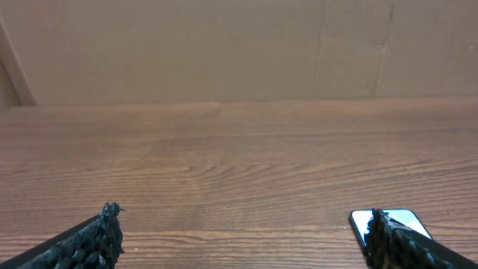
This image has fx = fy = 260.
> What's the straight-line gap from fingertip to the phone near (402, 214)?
approximately 28.3 centimetres
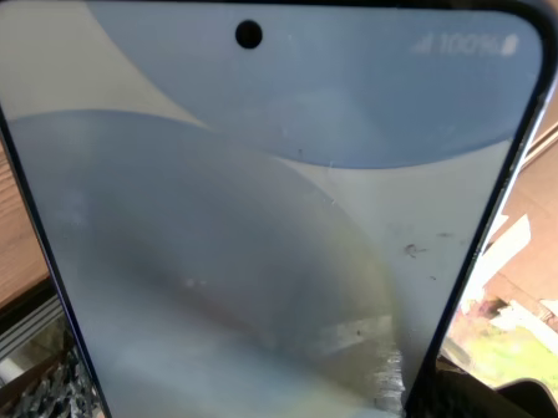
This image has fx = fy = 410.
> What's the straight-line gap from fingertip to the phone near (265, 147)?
approximately 5.7 centimetres
